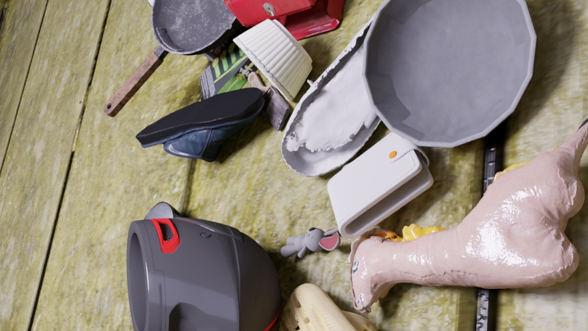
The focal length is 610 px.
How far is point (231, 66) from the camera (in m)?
0.998
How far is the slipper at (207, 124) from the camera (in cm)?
97.3
